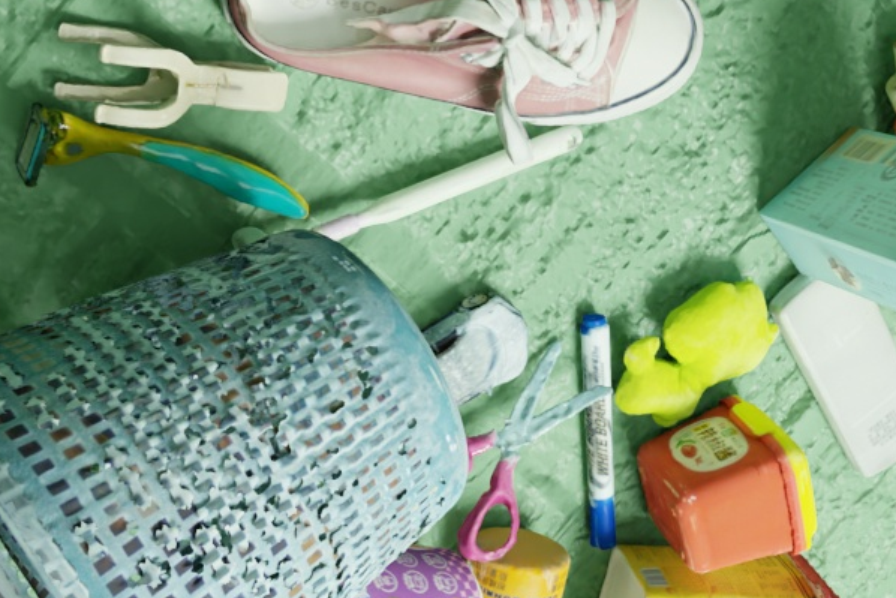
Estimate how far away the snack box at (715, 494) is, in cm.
79.8
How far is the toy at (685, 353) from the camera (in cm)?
78.4
